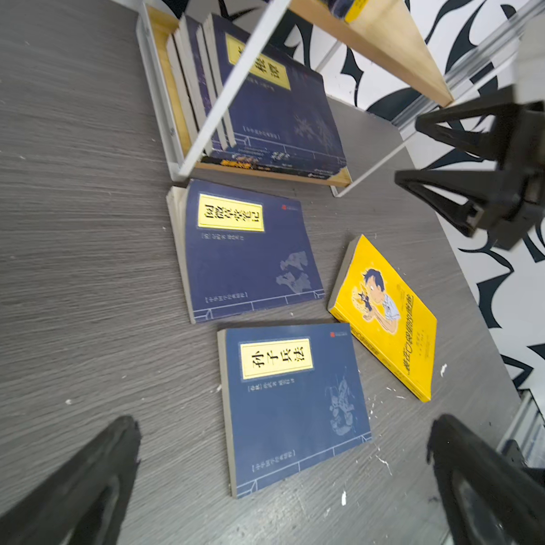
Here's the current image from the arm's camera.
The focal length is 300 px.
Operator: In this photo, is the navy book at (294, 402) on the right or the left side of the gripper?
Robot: Right.
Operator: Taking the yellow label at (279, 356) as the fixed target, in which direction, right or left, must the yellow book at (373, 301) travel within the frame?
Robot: Left.
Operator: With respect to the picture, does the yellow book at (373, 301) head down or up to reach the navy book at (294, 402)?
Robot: Down.
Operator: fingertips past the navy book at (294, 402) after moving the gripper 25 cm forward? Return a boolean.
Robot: True
